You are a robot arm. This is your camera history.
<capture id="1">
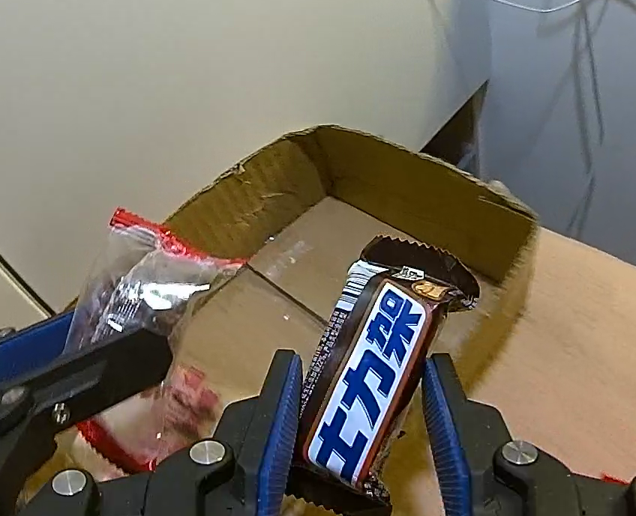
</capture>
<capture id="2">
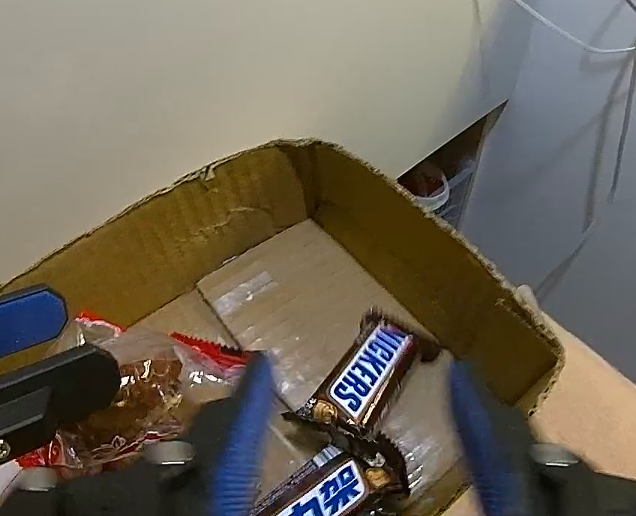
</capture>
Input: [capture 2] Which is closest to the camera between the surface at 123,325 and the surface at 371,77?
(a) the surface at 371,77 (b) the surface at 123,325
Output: b
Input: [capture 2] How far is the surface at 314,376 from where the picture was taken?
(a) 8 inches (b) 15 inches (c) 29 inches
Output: a
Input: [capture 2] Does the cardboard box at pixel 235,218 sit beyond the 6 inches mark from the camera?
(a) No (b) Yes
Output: b
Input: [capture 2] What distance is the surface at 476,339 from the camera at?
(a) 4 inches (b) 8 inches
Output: b
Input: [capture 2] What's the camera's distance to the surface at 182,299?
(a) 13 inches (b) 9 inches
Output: b
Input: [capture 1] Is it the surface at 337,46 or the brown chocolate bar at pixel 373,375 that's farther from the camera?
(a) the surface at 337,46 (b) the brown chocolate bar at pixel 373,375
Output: a
